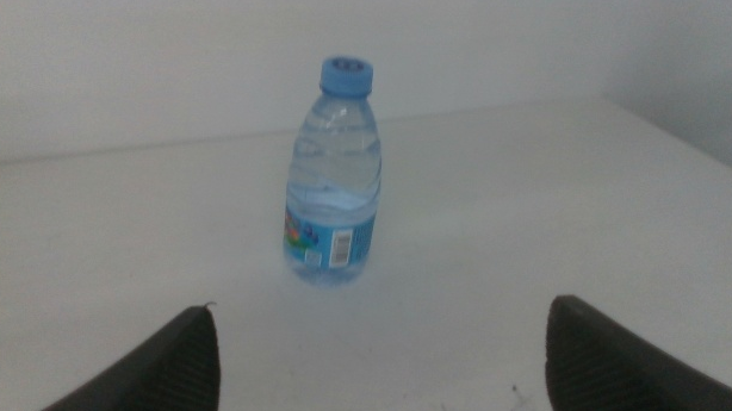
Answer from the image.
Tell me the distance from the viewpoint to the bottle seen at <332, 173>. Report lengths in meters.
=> ~0.333m.
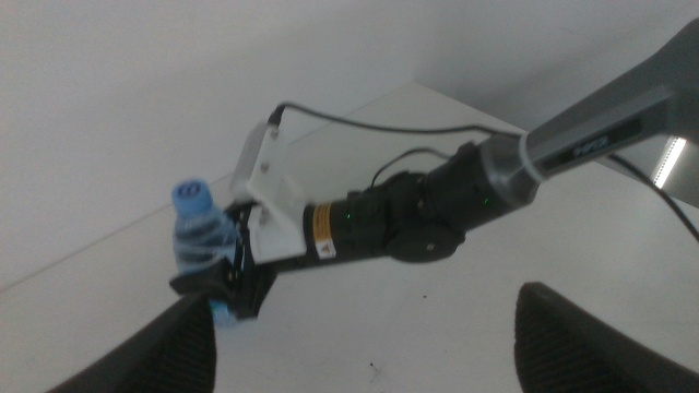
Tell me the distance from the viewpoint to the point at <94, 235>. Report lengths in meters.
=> ~0.635m.
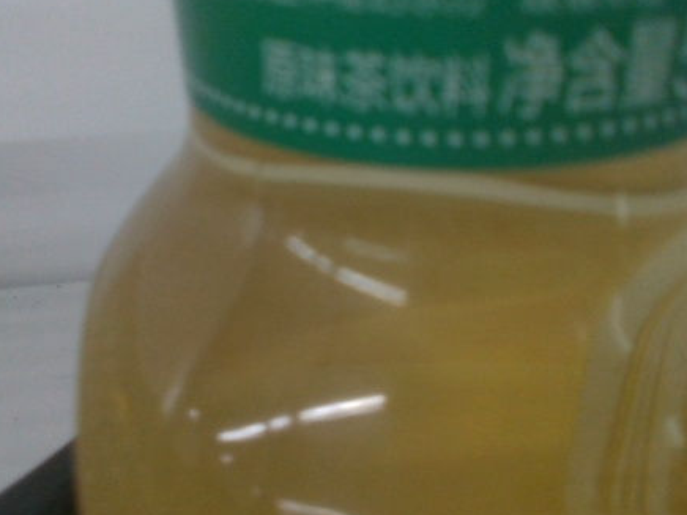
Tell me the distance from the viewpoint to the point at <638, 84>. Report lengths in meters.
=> ~0.316m.
